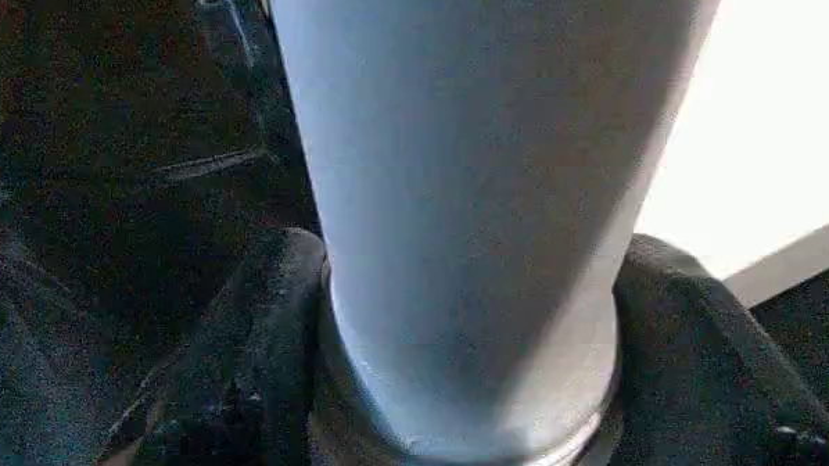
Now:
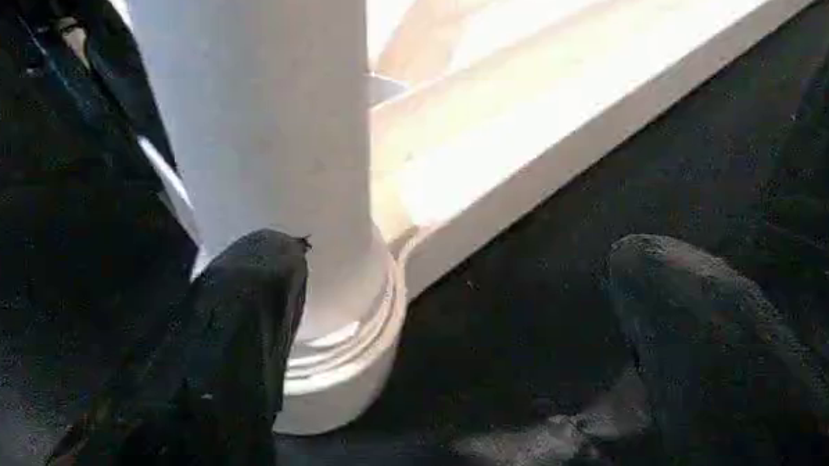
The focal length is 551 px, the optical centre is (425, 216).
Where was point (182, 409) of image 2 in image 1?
on the gripper
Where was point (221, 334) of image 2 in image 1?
on the gripper
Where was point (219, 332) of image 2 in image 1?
on the gripper
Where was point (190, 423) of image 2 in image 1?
on the gripper
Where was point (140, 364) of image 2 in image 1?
on the gripper
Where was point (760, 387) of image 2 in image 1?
on the gripper
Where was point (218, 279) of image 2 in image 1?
on the gripper
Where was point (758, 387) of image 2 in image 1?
on the gripper
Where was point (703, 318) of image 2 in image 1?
on the gripper
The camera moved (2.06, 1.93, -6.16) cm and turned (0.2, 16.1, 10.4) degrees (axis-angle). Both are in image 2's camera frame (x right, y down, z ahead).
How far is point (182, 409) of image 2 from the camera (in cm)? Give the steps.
Same point in image 1: it moves with the camera, so can't triangulate
Depth by eye ≈ 6.2 cm
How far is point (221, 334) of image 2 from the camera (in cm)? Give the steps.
Same point in image 1: it moves with the camera, so can't triangulate
Depth by eye ≈ 7.1 cm
